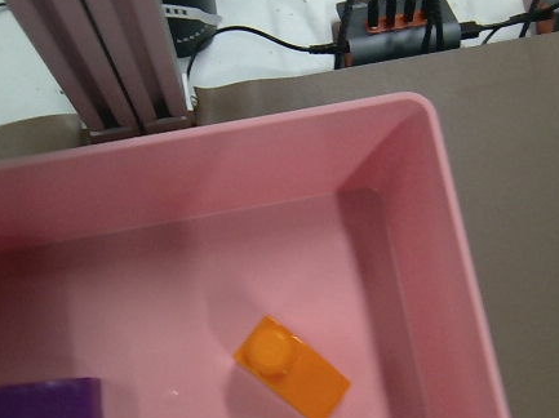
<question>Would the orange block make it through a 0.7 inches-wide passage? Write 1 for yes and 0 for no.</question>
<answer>0</answer>
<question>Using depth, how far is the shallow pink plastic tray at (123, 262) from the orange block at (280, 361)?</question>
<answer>The shallow pink plastic tray at (123, 262) and the orange block at (280, 361) sit about 5.2 inches from each other.</answer>
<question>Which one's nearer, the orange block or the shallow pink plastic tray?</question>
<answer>In the depth comparison of the orange block and the shallow pink plastic tray, the closer one is the orange block.</answer>
